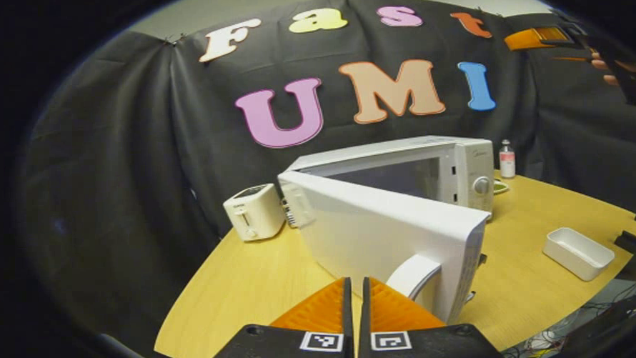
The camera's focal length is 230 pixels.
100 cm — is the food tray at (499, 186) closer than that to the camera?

Yep.

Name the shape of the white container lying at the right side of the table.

Rectangular with rounded corners

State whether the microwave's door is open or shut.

Open

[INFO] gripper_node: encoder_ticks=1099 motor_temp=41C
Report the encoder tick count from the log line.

1099 ticks

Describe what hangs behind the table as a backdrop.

Black curtains with colourful letters

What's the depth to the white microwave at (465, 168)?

It's 36.1 cm away.

